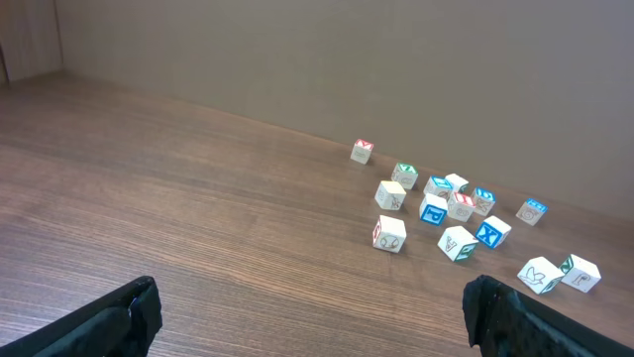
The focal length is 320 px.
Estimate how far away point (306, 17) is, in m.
0.516
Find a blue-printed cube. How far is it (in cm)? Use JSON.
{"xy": [432, 212], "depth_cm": 45.2}
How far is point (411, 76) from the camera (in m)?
0.542
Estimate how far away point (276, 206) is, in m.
0.406
